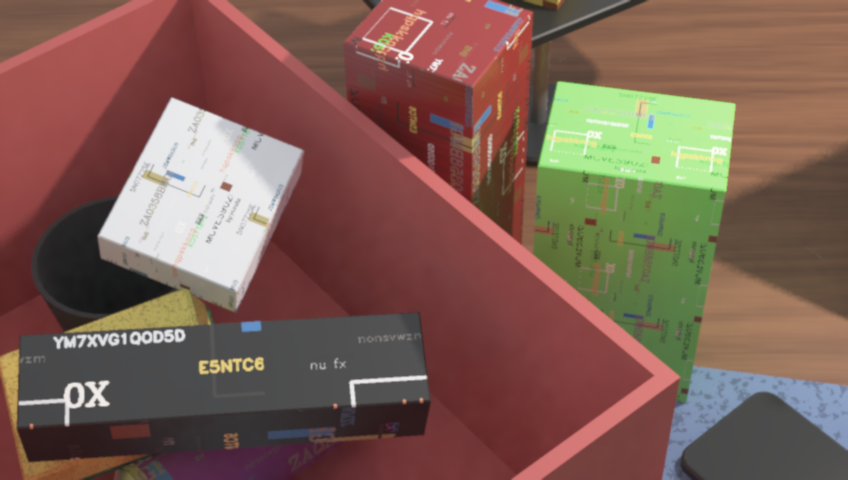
the box at x=201, y=204 distance from lens: 756 mm.
depth reading for the spot at pixel x=433, y=472: 818 mm.
the spot at pixel x=273, y=75 depth estimate: 814 mm.
camera-to-spot at pixel x=303, y=47 distance: 1073 mm.
